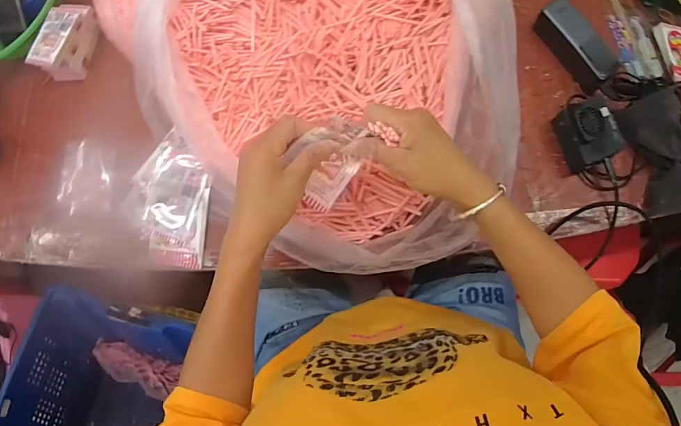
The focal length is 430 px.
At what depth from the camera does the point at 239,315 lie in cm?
38.3

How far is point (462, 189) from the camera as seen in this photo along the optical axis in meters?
0.37

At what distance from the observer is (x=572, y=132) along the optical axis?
0.46 meters

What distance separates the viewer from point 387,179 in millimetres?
487

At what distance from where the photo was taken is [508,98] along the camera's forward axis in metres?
0.44

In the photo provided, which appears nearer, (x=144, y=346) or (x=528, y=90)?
(x=528, y=90)

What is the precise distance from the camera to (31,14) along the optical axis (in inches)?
20.52

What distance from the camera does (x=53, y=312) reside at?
682mm

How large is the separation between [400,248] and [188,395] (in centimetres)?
25.9

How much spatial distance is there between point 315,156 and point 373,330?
0.649ft

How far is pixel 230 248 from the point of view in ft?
1.22

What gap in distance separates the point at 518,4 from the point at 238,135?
0.44 metres

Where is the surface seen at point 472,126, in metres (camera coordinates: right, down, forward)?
(0.155, -0.096, 0.475)

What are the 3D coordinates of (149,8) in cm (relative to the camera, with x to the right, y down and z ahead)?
(-23.0, -24.2, 43.7)

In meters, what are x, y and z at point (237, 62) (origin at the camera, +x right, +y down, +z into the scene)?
(-0.125, -0.183, 0.490)

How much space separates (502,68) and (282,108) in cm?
25.9

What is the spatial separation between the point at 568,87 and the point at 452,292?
1.108 ft

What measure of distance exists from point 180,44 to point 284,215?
0.873ft

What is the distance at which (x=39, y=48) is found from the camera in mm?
498

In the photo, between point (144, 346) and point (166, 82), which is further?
point (144, 346)
